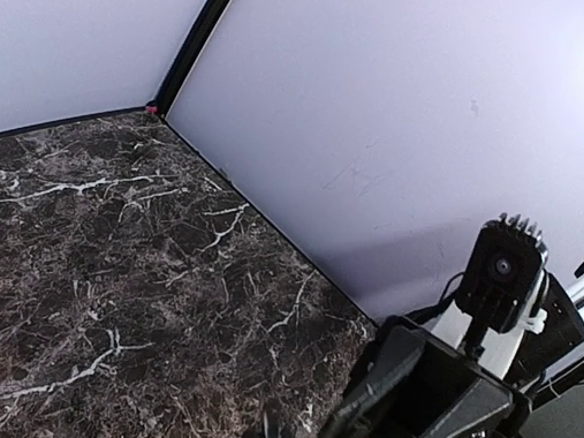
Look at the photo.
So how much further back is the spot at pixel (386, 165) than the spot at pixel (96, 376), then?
33.4 cm.
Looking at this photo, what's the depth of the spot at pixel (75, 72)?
56.4 cm.
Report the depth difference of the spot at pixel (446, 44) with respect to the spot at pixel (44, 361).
25.2 cm.
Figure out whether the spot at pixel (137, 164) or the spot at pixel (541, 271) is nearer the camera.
The spot at pixel (541, 271).
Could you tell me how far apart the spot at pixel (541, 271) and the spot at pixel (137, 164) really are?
61.0 cm.
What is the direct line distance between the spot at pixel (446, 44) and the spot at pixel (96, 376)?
68.0 cm.
